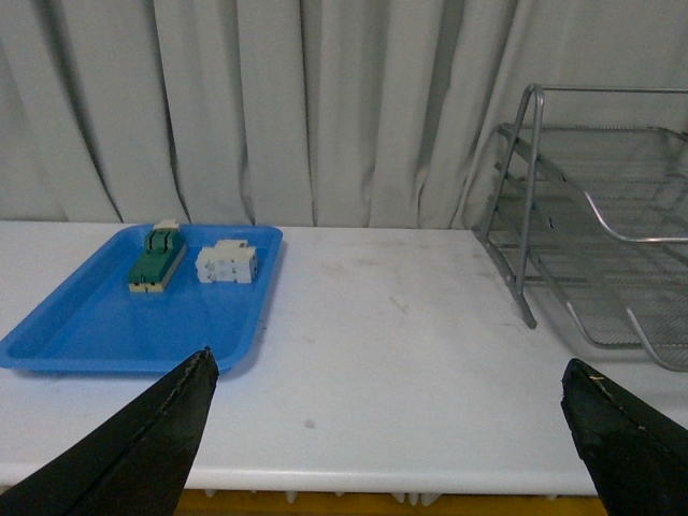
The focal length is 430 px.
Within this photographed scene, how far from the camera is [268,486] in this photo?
34.8 cm

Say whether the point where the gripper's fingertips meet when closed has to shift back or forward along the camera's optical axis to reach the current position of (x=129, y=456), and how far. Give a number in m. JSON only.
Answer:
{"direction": "back", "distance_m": 0.034}

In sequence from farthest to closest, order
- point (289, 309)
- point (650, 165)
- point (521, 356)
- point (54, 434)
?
point (650, 165) > point (289, 309) > point (521, 356) > point (54, 434)

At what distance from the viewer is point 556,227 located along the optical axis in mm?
479

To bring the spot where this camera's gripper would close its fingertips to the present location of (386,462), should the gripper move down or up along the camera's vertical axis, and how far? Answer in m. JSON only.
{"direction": "down", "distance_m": 0.146}

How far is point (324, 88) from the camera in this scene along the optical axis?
606mm

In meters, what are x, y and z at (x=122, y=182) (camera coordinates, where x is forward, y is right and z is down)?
(0.699, -0.363, -0.135)

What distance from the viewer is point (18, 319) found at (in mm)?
523

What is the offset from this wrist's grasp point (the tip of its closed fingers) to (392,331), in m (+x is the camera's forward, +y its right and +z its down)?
(0.412, 0.050, 0.059)

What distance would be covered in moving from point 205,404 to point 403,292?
50.4 centimetres

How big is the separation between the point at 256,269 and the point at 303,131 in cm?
22.0

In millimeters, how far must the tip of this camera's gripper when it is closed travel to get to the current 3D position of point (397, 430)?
320

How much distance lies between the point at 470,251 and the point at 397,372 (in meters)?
0.317

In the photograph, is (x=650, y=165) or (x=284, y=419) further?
(x=650, y=165)

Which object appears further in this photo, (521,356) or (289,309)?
(289,309)

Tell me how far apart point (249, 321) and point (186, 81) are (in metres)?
0.366

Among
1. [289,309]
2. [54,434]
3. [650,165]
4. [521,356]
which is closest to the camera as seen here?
[54,434]

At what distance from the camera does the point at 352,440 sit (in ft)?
1.251

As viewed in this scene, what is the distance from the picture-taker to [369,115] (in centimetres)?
63.8

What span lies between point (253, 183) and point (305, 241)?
0.127 m

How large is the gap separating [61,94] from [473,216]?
66.6cm

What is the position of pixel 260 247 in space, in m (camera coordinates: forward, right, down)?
(0.663, -0.128, -0.026)

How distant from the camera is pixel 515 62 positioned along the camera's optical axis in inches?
23.48

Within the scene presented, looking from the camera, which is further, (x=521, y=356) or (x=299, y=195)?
(x=299, y=195)

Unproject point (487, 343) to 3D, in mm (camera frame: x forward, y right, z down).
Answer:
(498, 167, 92)

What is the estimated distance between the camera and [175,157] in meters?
0.687

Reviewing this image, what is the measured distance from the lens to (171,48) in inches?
22.82
